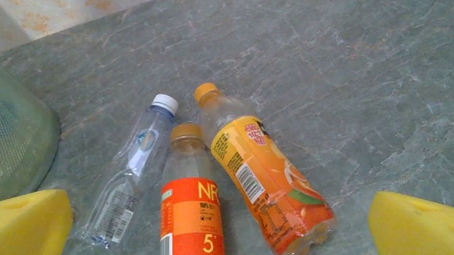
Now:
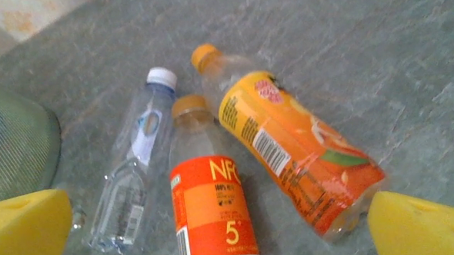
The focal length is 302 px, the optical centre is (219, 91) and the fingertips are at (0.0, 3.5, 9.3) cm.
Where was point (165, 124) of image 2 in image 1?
[161, 143]
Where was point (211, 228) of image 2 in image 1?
[192, 237]
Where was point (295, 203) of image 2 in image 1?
[262, 227]
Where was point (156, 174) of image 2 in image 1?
[146, 186]
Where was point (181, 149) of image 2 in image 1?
[175, 168]
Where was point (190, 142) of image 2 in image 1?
[183, 163]
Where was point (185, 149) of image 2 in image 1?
[178, 168]
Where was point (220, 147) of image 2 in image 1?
[207, 171]
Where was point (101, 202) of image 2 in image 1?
[97, 202]
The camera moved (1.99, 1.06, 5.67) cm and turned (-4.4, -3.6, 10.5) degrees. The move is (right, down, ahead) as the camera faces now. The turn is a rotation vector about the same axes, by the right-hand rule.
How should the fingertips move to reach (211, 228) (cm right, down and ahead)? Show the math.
Match in image 1: (192, 237)
Lens distortion: small
With the camera's turn undone = (192, 237) rotated by (4.4, 3.6, -10.5) degrees = (236, 210)
Shift in x = 236 - 211 = 25 px
Pixels from centre = 236 - 219 = 17 px
Depth = (focal length * move right - pixels from centre * move ahead) / shift = (302 * 1.99 - 17 * 5.67) / 25 = (600.98 - 96.39) / 25 = 504.59 / 25 = 20.2 cm
Right of the camera = (x - centre x) * depth / focal length = (211 - 219) * 20.2 / 302 = -0.5 cm
Down from the camera = (y - centre y) * depth / focal length = (228 - 91) * 20.2 / 302 = 9.2 cm
From the fingertips = (right, down, depth) - fingertips = (-0.5, 9.2, 20.2) - (0.0, 3.5, 9.3) = (-0.5, 5.7, 10.9) cm
Between the fingers? no
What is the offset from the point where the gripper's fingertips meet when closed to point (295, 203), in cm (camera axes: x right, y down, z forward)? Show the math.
Match in image 1: (262, 227)
Lens distortion: small, but the shift is too small to rely on once the turn is undone
Depth by eye ~ 20.3 cm
Right of the camera = (x - centre x) * depth / focal length = (295 - 219) * 20.3 / 302 = 5.1 cm
Down from the camera = (y - centre y) * depth / focal length = (203 - 91) * 20.3 / 302 = 7.5 cm
From the fingertips = (right, down, depth) - fingertips = (5.1, 7.5, 20.3) - (0.0, 3.5, 9.3) = (5.1, 4.0, 11.0) cm
Between the fingers? no
